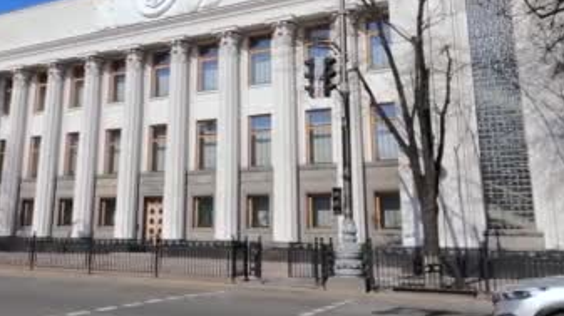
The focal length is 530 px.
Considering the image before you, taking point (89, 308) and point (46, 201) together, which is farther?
point (46, 201)

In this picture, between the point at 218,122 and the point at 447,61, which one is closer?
the point at 447,61

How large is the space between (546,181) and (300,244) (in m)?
9.30

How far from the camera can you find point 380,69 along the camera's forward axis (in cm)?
2447

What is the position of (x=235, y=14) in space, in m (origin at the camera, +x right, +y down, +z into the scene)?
(-2.47, -7.53, 27.03)

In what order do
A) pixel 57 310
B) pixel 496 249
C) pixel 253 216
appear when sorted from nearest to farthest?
pixel 57 310 → pixel 496 249 → pixel 253 216

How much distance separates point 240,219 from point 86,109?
39.2 ft

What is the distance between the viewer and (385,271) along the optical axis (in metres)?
19.7

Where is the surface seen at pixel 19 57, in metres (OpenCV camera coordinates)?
(-17.24, -6.54, 32.67)

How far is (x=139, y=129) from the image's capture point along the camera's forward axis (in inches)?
1145

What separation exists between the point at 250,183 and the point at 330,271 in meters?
9.41

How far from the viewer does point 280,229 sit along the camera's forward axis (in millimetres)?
24910

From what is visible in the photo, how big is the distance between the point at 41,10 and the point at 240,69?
15.3 metres

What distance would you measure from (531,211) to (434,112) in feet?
15.2

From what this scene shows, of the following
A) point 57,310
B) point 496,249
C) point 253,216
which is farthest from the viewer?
point 253,216

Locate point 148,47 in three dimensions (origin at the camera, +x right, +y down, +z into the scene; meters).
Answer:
(-7.70, -6.33, 29.32)

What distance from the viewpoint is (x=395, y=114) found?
77.2 feet

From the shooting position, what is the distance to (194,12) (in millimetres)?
27842

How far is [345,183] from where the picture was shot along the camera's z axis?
1450 cm

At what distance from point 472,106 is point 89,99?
20.9m

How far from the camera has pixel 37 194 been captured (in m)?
30.5

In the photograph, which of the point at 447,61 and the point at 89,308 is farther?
the point at 447,61

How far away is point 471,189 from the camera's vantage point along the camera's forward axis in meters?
20.0
